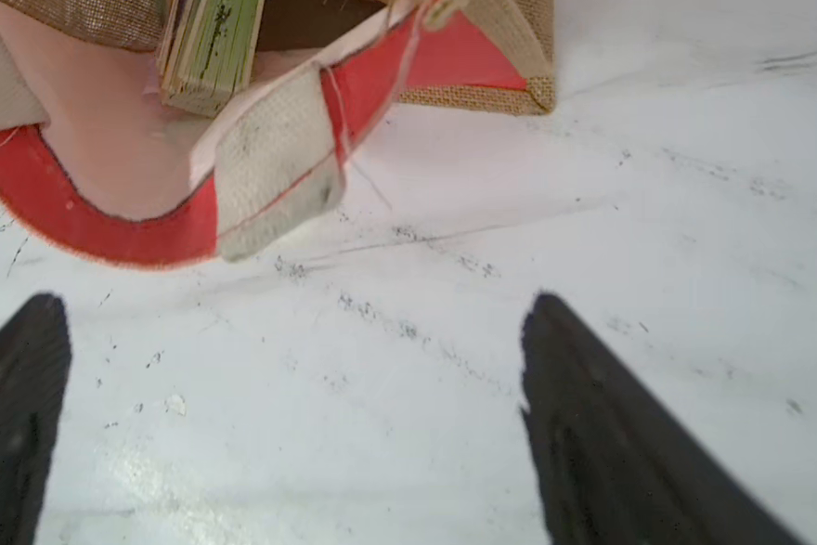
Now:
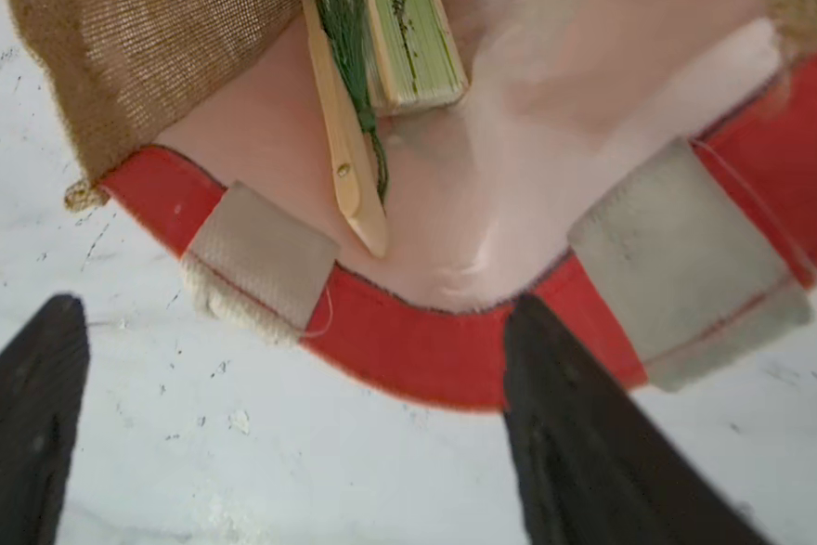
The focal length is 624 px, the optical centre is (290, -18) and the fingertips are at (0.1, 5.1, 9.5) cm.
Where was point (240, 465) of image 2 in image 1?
[178, 443]
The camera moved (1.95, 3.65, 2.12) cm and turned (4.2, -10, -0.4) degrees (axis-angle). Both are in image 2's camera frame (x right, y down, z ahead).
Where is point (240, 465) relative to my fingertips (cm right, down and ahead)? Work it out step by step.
In image 1: (178, 443)
Lens distortion: small, but non-square pixels can throw off triangulation
Depth ~ 29.7 cm
Right of the camera ~ -2.3 cm
Down from the camera ~ 21.5 cm
Offset = (right, down, depth) - fingertips = (-2.3, 21.5, 29.7) - (0.1, 5.1, 9.5) = (-2.4, 16.4, 20.2) cm
Between the fingers? no
